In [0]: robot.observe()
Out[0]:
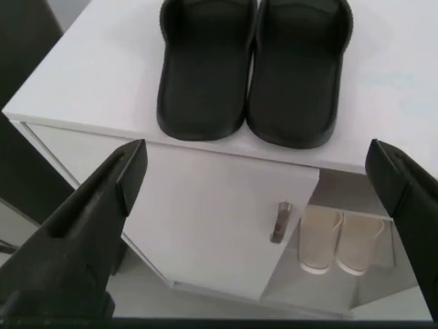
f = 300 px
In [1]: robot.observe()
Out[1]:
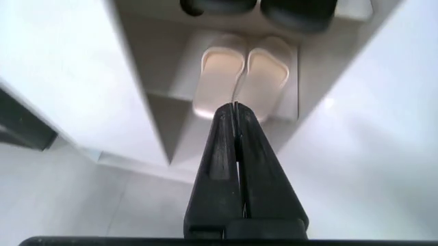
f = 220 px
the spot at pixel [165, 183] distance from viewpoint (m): 0.71
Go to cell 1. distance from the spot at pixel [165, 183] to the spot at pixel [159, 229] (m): 0.13
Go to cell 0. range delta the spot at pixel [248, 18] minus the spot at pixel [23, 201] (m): -0.29
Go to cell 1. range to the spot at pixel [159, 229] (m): 0.65
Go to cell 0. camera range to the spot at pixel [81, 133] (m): 0.34
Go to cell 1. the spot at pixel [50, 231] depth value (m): 0.64
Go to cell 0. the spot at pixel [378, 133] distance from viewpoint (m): 0.28
